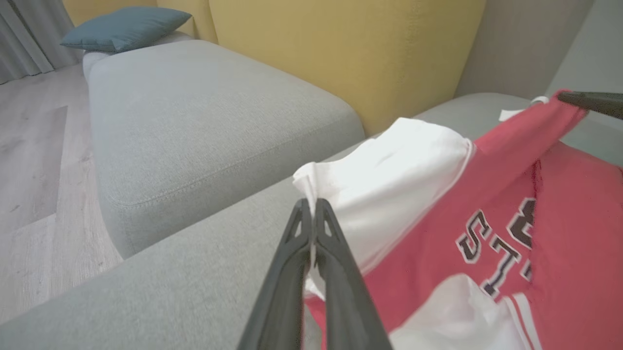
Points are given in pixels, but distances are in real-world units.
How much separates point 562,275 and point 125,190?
0.54m

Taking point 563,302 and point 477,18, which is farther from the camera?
point 477,18

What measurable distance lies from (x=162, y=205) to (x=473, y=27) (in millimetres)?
772

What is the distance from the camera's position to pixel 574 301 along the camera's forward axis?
0.569ft

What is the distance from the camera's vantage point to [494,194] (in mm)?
245

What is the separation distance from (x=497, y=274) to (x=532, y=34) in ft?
2.12

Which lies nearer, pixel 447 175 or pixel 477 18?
pixel 447 175

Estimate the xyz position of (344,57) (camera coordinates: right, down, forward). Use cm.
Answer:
(8.2, -32.0, 58.9)

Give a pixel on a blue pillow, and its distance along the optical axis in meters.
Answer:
[127,26], 1.065 meters

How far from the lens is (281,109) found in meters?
0.51

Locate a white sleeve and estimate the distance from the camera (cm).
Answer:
(389, 170), 15.0 cm

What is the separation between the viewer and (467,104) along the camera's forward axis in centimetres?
50.0

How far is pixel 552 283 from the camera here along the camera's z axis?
7.25 inches

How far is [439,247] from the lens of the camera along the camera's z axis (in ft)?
0.67

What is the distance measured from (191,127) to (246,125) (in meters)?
0.10

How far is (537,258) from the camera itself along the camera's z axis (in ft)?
0.66

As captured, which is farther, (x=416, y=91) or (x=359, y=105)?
(x=359, y=105)

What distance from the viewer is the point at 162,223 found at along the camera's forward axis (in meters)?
0.37

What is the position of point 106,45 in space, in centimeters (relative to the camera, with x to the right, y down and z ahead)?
(-92.0, -62.9, 101.7)
